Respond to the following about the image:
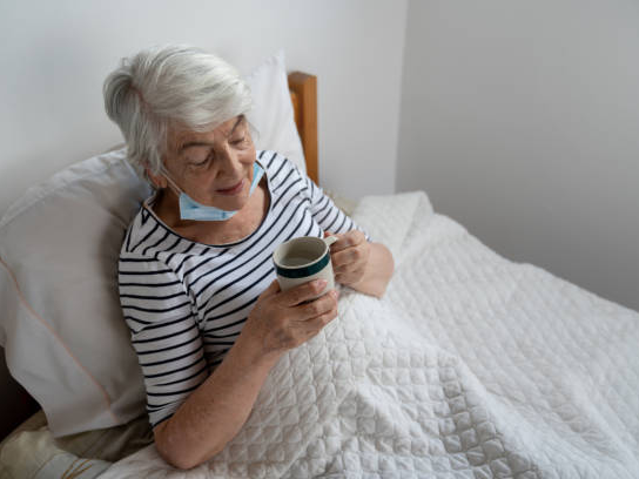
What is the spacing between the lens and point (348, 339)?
106 cm

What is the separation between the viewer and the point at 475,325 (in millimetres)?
1316

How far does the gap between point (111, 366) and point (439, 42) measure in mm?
1713

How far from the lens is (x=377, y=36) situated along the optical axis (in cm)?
204

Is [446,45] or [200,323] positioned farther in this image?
[446,45]

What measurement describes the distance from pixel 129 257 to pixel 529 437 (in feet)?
2.71

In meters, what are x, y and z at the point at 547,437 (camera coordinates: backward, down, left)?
(-1.00, 0.38, -0.44)

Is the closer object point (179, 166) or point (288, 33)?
point (179, 166)

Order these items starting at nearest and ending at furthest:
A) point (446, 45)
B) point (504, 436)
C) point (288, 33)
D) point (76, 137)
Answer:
1. point (504, 436)
2. point (76, 137)
3. point (288, 33)
4. point (446, 45)

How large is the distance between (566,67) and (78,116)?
1547mm

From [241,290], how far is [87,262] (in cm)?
31

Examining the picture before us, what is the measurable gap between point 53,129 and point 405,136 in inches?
63.5

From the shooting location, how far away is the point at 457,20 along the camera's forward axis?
6.53 ft

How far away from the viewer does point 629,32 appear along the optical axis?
1.63 metres

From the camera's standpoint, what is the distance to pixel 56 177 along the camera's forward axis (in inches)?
42.3

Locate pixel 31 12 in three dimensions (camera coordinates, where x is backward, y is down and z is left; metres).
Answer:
(-1.03, -0.45, 0.57)

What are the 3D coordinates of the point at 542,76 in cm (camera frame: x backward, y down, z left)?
(-186, -57, -79)

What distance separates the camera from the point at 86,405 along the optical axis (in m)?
1.08

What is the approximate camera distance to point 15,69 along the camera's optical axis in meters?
1.04

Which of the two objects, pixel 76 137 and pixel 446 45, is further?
pixel 446 45

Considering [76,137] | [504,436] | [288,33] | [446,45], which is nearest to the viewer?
[504,436]

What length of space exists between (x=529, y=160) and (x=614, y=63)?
447 mm

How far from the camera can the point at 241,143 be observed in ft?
3.36
